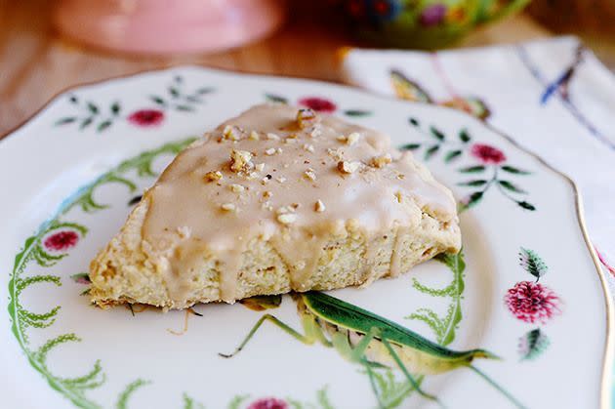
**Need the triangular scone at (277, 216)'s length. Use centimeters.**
11.0 centimetres

